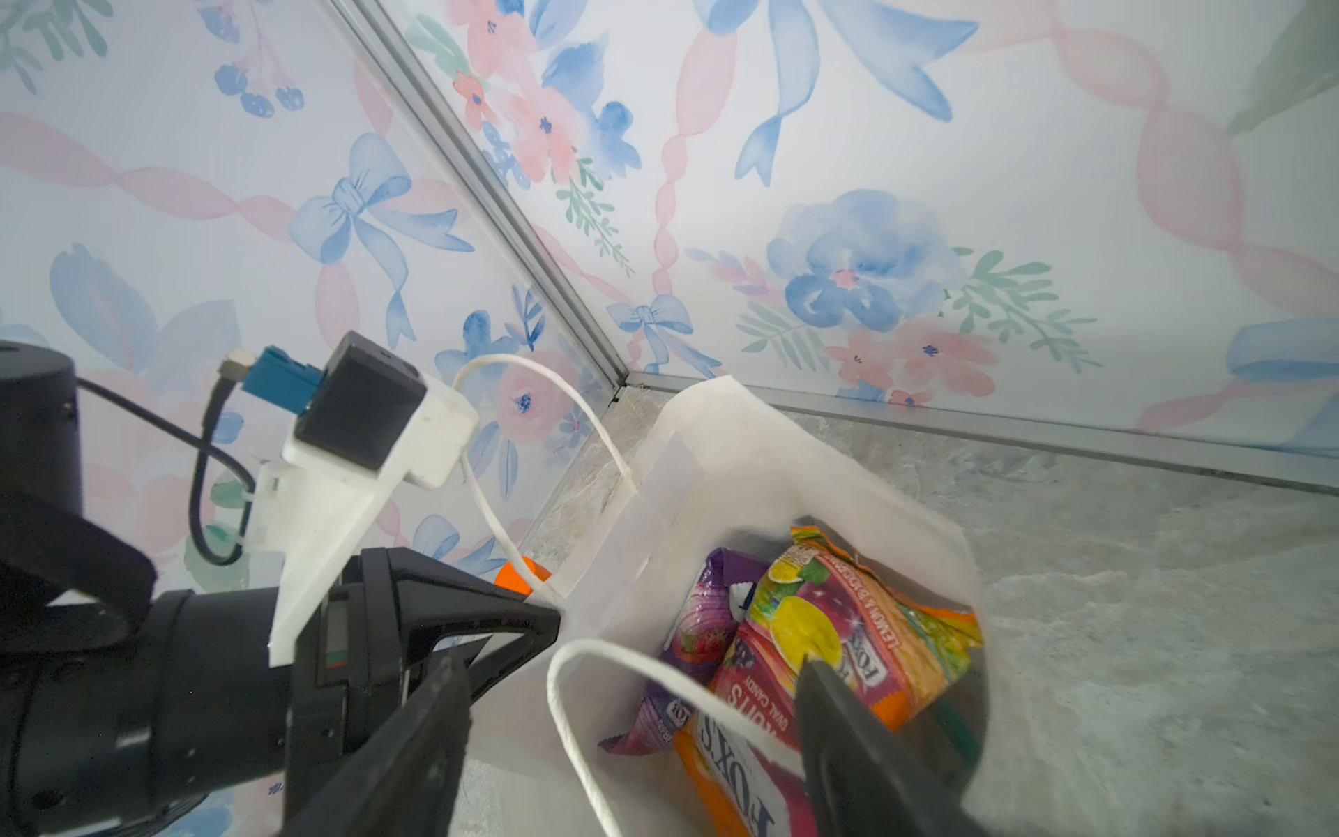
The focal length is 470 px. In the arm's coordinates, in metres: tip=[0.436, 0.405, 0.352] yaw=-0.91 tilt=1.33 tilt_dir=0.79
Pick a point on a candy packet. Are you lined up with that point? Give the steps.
Candy packet: at (825, 612)
Going straight down, the gripper lands: below the picture
Error right in the picture ≈ 0.028 m
Error up in the picture ≈ 0.075 m
Picture right, in the arm's axes = (cos(yaw), sin(yaw)) = (cos(-0.91), sin(-0.91)) = (0.614, -0.790)
Picture up, in the arm's axes = (-sin(yaw), cos(yaw)) = (0.790, 0.614)
Move = error right × picture right + error up × picture up = 0.028 × (0.614, -0.790) + 0.075 × (0.790, 0.614) = (0.076, 0.024) m
Goal = tip + move = (0.436, 0.405) + (0.076, 0.024) = (0.512, 0.429) m
Distance to move = √(0.076² + 0.024²) = 0.080 m
Lined up (within 0.02 m)? 0.080 ≥ 0.02, so no
